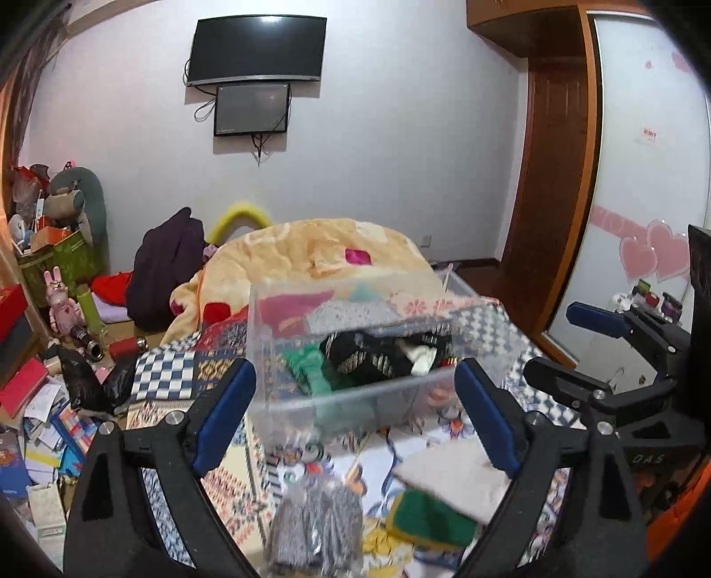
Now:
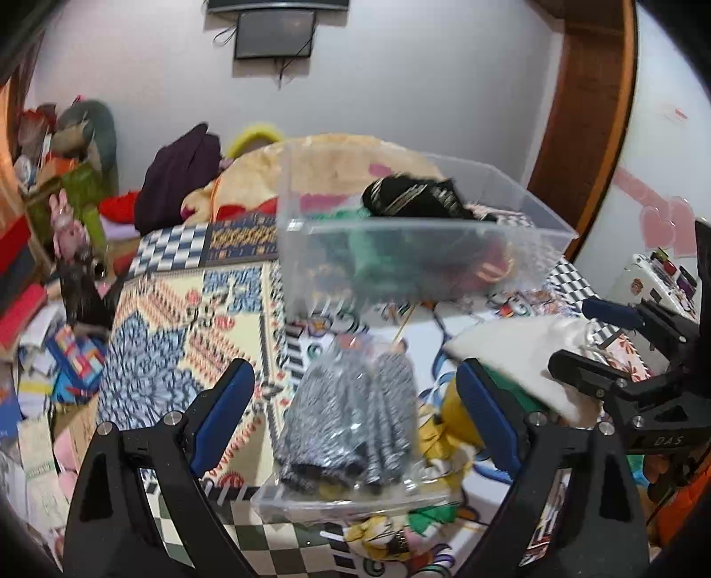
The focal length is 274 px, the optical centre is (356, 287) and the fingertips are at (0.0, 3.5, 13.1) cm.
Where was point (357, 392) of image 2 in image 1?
[316, 517]
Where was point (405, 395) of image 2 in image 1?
[350, 518]
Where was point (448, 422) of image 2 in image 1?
[390, 529]
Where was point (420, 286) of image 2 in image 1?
[377, 415]
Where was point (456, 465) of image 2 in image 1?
[395, 558]
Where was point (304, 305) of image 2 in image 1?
[279, 438]
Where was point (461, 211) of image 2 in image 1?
[397, 371]
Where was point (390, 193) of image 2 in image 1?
[338, 355]
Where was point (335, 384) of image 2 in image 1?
[300, 511]
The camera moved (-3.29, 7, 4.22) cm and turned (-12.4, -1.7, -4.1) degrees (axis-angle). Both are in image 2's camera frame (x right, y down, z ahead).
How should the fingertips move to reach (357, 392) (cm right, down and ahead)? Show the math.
Same point in image 1: (316, 517)
Lens distortion: too large to triangulate
Depth by eye ≈ 12.2 cm
Right of the camera ≈ 0.1 cm
Down from the camera ≈ 4.9 cm
Offset = (right, down, depth) − fingertips = (0.1, 4.9, 12.2) − (0.0, 3.5, 13.1) = (0.1, 1.4, -0.9) cm
Would closing now pinch that exact spot? maybe
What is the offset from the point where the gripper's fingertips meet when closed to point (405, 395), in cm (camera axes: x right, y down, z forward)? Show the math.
Same point in image 1: (350, 518)
Lens distortion: too large to triangulate
Depth by eye ≈ 12.5 cm
Right of the camera ≈ 2.4 cm
Down from the camera ≈ 5.3 cm
Offset = (right, down, depth) − fingertips = (2.4, 5.3, 12.5) − (0.0, 3.5, 13.1) = (2.4, 1.8, -0.6) cm
Would closing now pinch that exact spot? maybe
